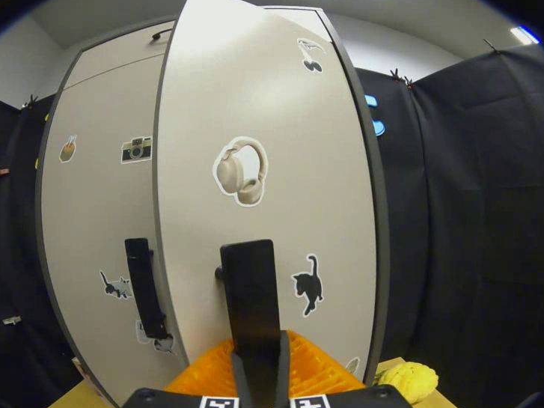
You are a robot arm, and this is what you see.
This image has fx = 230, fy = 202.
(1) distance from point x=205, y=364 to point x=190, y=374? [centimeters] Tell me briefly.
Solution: 1.3 cm
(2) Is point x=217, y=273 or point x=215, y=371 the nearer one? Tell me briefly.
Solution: That's point x=215, y=371.
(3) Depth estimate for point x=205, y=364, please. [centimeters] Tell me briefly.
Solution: Estimated at 8.3 cm.
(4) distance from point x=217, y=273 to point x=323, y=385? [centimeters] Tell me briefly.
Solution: Close to 9.2 cm.
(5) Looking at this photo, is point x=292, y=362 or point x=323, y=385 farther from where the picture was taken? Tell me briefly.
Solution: Point x=292, y=362, by depth.
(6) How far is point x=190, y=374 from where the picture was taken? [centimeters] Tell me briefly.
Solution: Estimated at 7.2 cm.
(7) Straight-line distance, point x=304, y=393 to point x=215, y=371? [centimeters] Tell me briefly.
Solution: Just about 4.7 cm.
